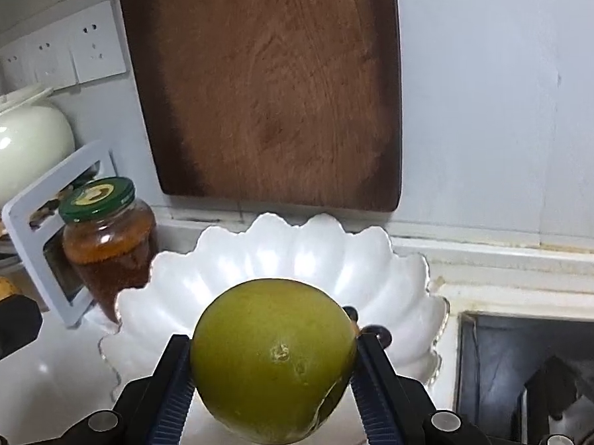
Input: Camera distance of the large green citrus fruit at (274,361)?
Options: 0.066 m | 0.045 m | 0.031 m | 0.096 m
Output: 0.096 m
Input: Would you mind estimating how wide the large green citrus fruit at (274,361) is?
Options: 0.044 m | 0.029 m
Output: 0.044 m
